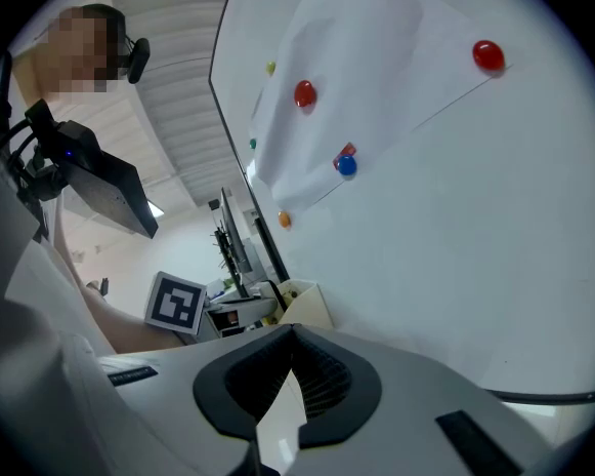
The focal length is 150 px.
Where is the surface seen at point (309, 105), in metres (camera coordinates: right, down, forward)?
(0.016, -0.159, 0.152)

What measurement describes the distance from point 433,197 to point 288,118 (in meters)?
0.20

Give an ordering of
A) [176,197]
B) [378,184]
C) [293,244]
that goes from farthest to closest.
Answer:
1. [176,197]
2. [293,244]
3. [378,184]

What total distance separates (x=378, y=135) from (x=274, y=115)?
149mm

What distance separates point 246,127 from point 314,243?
11.77 inches

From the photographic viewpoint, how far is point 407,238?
4.86 inches

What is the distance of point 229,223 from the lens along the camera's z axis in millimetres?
1201

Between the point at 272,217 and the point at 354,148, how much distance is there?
0.22m

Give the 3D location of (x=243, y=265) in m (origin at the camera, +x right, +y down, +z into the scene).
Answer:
(-0.460, 0.229, 1.242)

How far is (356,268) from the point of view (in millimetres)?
184

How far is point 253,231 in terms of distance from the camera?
137.05 inches

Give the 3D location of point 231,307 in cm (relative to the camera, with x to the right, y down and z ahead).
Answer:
(-9.6, 10.1, 20.2)

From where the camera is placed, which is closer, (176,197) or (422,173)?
(422,173)

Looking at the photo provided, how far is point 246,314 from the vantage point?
0.683ft

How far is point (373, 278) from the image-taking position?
0.551 feet

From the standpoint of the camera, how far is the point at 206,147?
6.908 feet

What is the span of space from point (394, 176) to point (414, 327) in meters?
0.16

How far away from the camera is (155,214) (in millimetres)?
2206

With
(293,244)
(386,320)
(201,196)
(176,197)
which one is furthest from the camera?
(201,196)

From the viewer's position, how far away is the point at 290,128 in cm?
19.0

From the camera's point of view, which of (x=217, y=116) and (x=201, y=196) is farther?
(x=201, y=196)

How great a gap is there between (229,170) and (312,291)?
3533 millimetres

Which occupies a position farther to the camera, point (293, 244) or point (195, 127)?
point (195, 127)
